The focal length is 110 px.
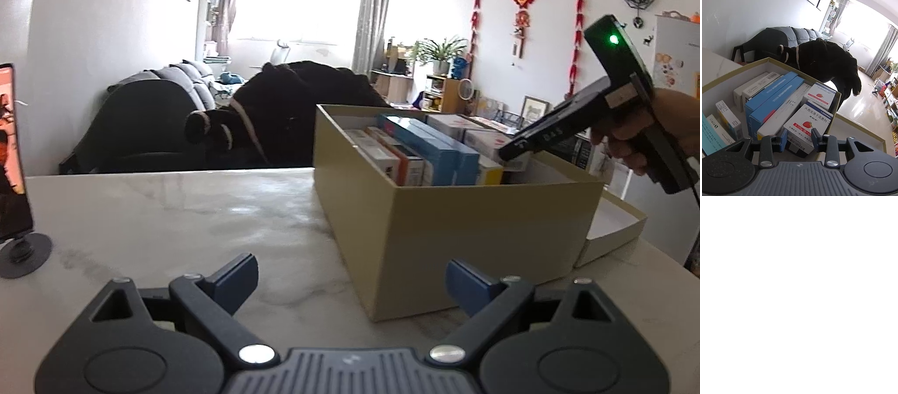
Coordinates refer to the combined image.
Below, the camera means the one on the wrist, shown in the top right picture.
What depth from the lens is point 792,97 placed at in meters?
0.238

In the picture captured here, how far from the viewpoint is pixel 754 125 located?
0.578ft

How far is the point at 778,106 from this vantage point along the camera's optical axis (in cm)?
20.1

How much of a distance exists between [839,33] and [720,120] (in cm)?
485.4

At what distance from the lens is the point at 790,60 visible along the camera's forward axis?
0.838 metres

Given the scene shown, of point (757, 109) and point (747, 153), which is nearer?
point (747, 153)

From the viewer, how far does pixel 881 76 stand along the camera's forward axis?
10.739 ft

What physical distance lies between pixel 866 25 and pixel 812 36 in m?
2.848

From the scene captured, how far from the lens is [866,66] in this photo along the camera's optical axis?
398.6 centimetres

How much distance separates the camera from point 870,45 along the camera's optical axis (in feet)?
11.508

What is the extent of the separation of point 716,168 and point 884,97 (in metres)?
3.593

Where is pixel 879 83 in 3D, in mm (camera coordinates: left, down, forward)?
(-2509, -491, 2942)

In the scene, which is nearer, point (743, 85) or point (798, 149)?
point (798, 149)

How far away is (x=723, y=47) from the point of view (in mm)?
763

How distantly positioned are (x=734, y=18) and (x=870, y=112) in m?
2.615

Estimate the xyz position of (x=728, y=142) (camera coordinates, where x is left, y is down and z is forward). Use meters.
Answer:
(0.132, 0.080, 0.166)

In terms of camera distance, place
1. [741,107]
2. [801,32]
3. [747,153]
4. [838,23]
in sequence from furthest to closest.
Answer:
[838,23] > [801,32] > [741,107] > [747,153]
